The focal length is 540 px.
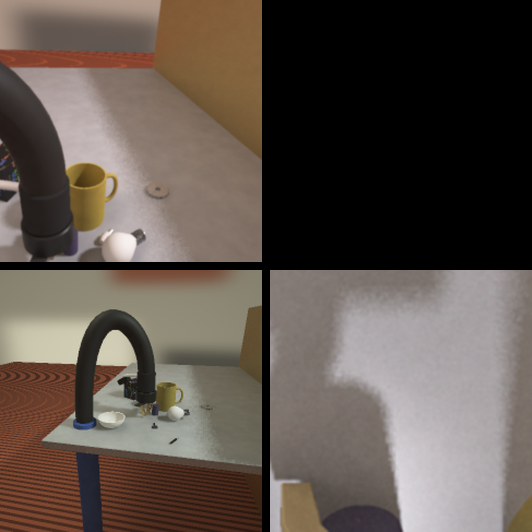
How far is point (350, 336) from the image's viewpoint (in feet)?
0.454

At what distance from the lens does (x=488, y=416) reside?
162 millimetres

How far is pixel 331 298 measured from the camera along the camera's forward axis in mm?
131

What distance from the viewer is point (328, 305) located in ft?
0.434

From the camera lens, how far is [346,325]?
0.137m

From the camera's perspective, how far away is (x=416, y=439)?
0.163 m
